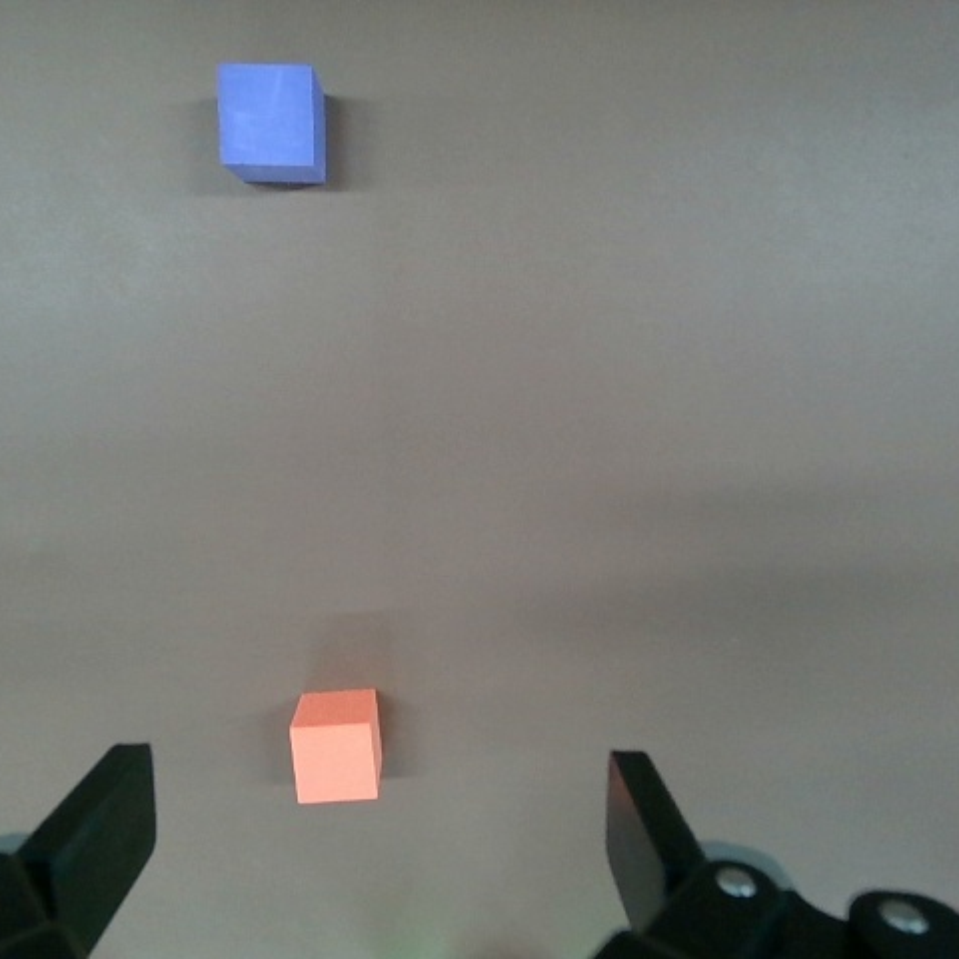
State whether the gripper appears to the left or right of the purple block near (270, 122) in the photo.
Right
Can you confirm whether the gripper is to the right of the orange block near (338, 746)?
Yep
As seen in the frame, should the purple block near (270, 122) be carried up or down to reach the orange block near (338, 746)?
Down
